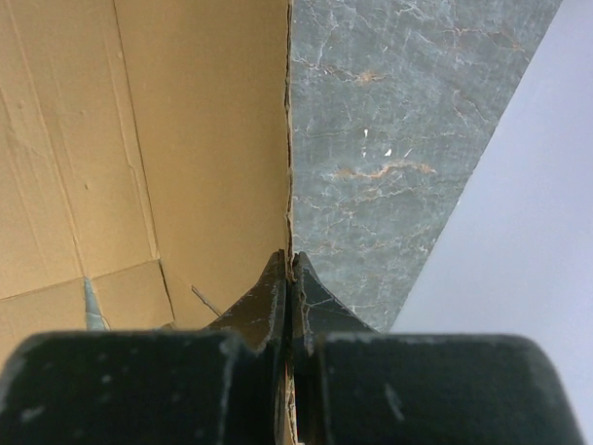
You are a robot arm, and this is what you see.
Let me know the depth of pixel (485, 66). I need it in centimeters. Close to 48.8cm.
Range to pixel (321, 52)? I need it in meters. I'd estimate 0.348m.
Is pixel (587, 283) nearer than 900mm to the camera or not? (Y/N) Y.
